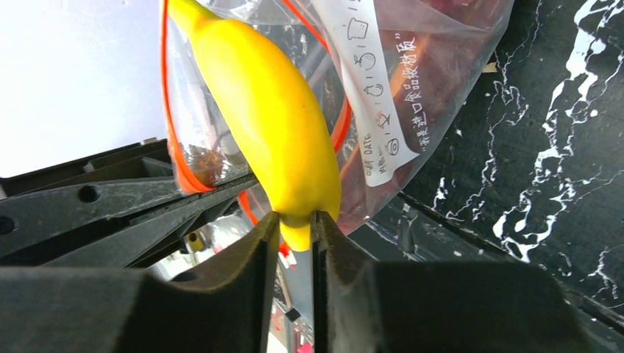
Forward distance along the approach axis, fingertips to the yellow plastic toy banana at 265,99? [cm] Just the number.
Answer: 1.9
